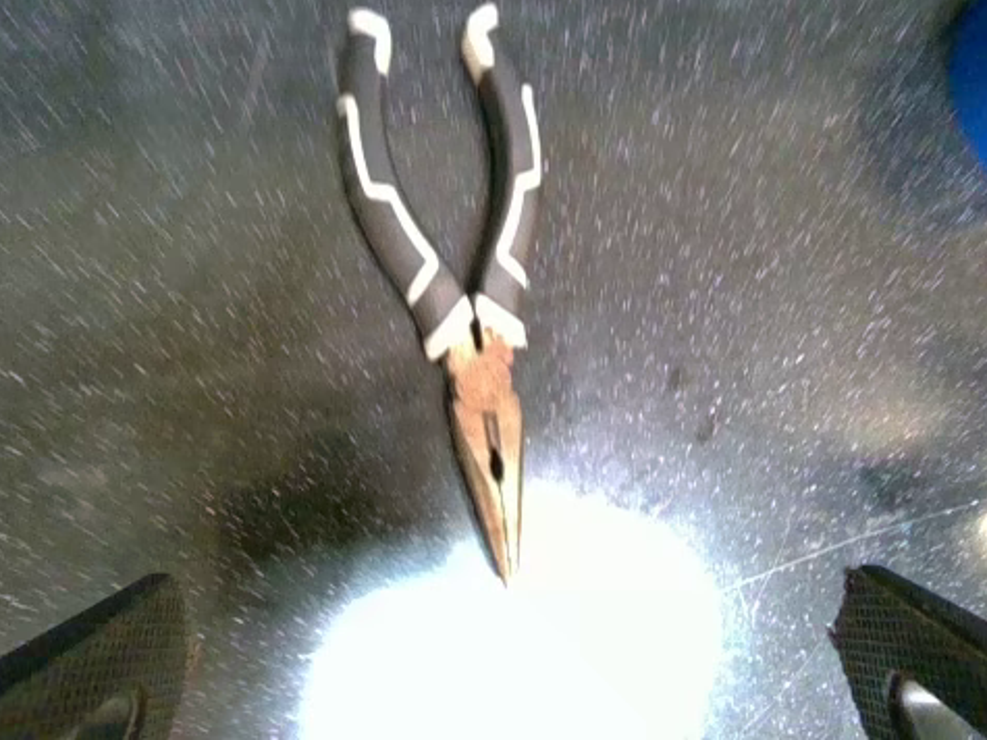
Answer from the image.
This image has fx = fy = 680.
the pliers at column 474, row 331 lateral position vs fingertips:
1.4 cm to the left.
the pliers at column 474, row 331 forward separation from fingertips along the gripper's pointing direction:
11.0 cm.
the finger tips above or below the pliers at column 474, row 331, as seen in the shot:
Below.
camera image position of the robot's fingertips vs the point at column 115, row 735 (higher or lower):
Higher.
